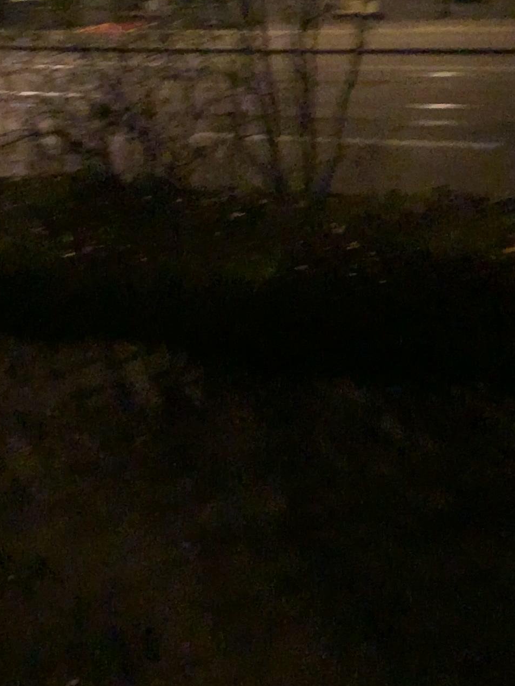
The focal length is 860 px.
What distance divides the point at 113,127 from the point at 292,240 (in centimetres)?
101

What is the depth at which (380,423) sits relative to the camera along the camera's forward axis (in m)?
3.01

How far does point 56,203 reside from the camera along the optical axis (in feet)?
14.8

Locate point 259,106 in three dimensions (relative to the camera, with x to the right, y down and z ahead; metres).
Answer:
(0.01, -1.11, 3.98)

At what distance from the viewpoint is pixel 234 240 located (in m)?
4.13

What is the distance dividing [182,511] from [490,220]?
2.23 metres

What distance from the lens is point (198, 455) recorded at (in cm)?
285

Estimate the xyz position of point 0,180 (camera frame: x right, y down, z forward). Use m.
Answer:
(-1.33, -0.84, 4.39)

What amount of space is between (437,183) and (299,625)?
263cm

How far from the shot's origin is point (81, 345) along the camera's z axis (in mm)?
3704

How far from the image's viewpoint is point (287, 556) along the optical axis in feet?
7.75

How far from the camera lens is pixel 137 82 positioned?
4.00 m

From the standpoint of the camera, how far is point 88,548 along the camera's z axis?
2411 millimetres

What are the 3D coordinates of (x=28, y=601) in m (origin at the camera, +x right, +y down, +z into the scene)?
(-0.58, 0.66, 2.22)

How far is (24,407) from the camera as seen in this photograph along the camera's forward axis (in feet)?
10.5
